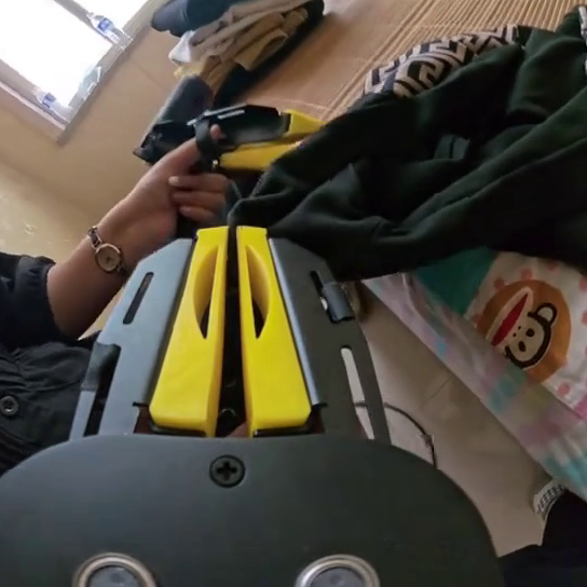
range to point 226,28:
557 mm.
range to point 136,409:
60 mm.
range to point 277,390:
71 mm.
range to point 46,150:
1412 mm.
range to point 347,49:
478 mm.
range to point 54,114:
1279 mm.
point 54,114 → point 172,327 length:
2181 mm.
